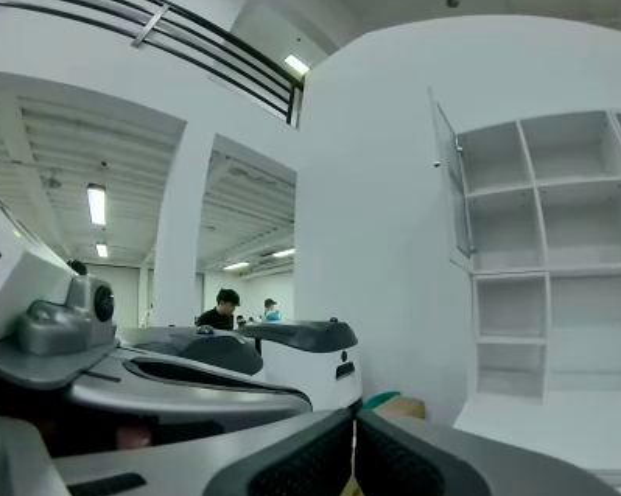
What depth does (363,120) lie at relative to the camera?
5.585 feet

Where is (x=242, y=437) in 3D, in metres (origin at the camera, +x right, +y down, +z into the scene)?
(-0.027, 0.063, 0.066)

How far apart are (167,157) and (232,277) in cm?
488.0

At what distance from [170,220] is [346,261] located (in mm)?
1102

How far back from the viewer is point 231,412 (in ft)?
0.260

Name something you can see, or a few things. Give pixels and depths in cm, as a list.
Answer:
- cabinet door [450,182]: 66.5 cm

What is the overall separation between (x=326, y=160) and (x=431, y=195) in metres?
0.987

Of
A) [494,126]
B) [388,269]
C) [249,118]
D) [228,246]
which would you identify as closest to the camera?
[494,126]

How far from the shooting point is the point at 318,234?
5.857 ft

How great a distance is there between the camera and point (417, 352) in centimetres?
102.6

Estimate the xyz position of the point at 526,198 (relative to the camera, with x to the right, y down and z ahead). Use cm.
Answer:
(84.5, -25.1, 71.6)

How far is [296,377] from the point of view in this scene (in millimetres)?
894

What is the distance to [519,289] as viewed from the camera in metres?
0.763

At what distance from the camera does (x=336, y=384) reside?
0.934 m

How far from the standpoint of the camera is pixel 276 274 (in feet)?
18.066

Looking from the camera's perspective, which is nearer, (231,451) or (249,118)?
(231,451)

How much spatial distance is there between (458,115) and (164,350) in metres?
1.669

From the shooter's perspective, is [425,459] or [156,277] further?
[156,277]
